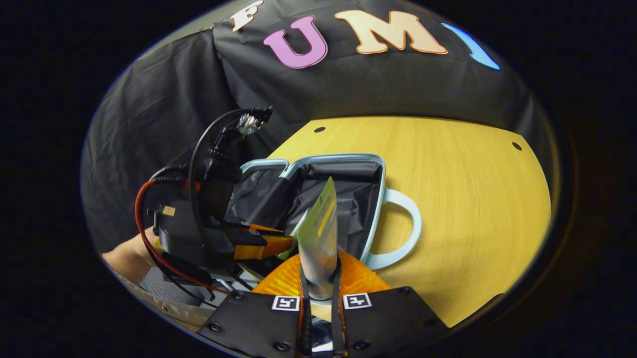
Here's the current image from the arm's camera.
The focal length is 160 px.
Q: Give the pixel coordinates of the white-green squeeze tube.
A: 318,233
